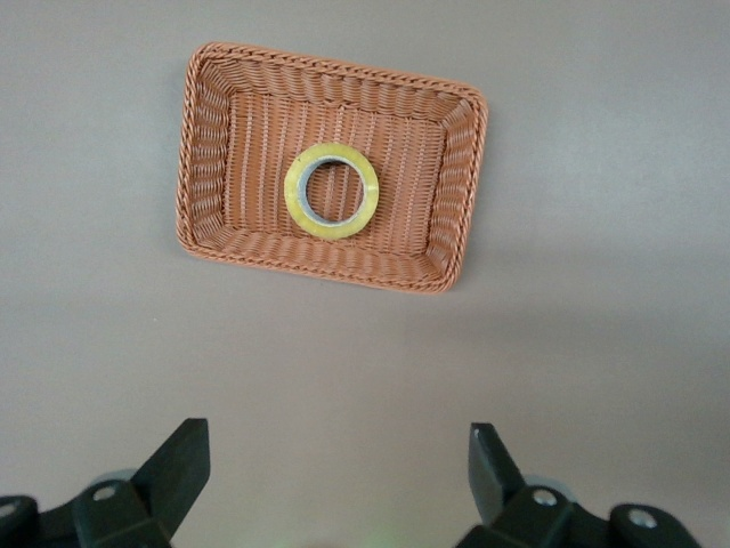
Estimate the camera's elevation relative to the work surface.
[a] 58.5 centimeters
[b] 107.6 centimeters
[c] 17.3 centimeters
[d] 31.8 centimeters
[a]
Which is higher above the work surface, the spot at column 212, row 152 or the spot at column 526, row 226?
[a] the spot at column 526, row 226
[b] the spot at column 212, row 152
[b]
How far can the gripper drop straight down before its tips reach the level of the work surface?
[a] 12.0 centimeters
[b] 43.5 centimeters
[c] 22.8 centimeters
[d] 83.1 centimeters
[b]
